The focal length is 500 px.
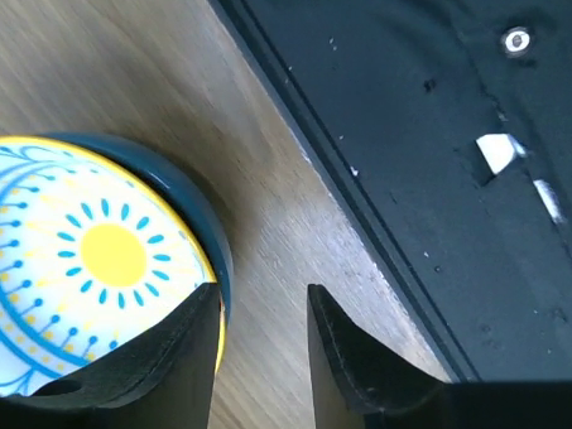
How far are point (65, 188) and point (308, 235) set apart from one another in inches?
4.05

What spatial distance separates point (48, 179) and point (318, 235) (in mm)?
113

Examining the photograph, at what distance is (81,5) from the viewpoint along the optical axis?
0.195 metres

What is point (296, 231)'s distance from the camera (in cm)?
21.7

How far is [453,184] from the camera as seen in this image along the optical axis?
20.0 cm

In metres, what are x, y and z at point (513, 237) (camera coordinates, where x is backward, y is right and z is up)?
(-0.205, 0.094, -0.010)

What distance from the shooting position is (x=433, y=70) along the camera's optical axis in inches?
7.33

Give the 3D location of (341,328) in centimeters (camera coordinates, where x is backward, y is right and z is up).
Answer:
(-10.4, 1.2, -2.4)

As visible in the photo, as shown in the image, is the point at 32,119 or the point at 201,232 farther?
the point at 32,119

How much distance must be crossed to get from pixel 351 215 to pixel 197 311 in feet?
0.356

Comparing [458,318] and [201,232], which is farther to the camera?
[458,318]

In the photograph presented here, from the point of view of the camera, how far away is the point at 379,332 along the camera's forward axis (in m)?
0.230

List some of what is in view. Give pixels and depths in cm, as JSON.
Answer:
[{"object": "table", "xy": [28, 37], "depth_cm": 20.2}, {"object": "patterned bowl", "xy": [66, 264], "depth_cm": 21.6}]

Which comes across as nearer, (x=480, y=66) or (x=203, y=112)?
(x=480, y=66)

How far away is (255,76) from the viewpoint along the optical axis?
0.643 ft

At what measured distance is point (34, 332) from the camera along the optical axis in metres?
0.212

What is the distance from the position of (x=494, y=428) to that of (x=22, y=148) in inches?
6.48

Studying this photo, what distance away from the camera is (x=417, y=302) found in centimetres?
22.1
